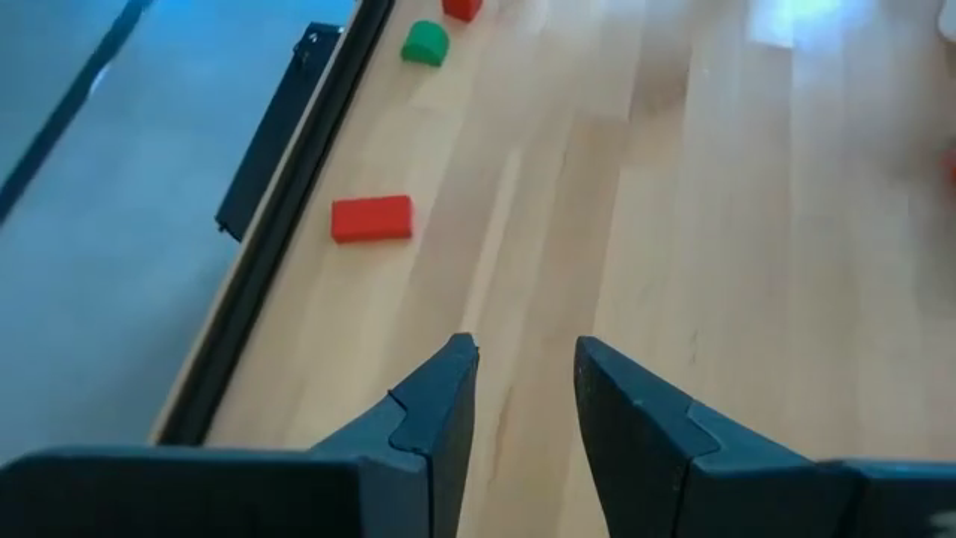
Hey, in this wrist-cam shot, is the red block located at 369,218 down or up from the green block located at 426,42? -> down
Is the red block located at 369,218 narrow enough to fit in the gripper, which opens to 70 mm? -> yes
